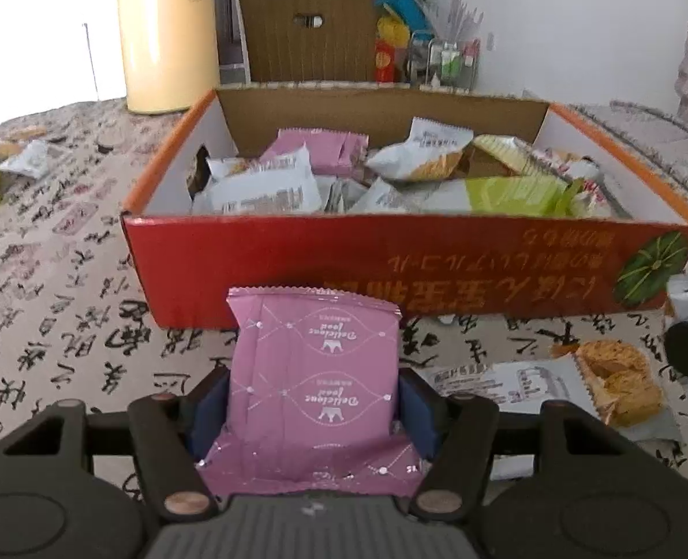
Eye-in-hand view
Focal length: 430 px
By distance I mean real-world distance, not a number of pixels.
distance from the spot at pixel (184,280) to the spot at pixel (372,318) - 0.09 m
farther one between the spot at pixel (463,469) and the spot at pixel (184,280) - The spot at pixel (184,280)
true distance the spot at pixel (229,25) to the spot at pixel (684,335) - 4.24 m
